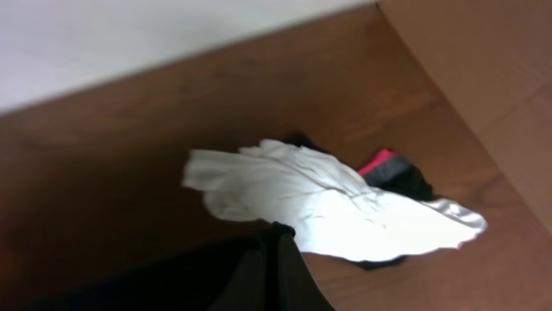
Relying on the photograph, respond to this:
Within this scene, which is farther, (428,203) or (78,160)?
(78,160)

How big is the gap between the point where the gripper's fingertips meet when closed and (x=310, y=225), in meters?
0.409

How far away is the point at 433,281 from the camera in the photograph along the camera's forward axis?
1.614ft

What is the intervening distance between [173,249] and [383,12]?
74.9 centimetres

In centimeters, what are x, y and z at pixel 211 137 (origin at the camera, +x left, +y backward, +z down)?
(12.9, -58.6, -3.4)

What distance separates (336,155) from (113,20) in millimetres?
508

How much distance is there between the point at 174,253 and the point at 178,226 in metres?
0.047

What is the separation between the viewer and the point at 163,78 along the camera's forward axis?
0.638 metres

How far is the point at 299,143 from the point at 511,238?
1.431 feet

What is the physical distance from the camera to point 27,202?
1.734ft

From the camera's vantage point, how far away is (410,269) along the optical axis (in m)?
0.498

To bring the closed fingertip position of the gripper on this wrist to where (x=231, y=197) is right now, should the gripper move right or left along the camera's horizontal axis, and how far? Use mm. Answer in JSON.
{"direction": "left", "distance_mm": 80}

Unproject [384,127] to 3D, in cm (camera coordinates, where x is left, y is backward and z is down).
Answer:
(-23.9, -60.2, -5.8)

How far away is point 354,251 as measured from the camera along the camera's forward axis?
19.11 inches

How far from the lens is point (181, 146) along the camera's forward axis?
57.7cm

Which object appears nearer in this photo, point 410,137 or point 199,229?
point 199,229

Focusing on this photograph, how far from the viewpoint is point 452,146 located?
1.930 ft

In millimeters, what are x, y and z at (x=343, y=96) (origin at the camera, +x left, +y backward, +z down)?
(-158, -629, -130)

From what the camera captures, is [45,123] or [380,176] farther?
[45,123]

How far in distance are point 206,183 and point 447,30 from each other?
584 millimetres

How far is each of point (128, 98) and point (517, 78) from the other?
761 millimetres

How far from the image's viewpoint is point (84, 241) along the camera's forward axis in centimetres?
50.5

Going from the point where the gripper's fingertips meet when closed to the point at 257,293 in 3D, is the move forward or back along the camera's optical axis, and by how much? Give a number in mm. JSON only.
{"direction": "back", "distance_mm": 36}

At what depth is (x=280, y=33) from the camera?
694mm

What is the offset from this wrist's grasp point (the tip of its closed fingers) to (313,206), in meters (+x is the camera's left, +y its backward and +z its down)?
(-0.070, -0.394, 0.057)
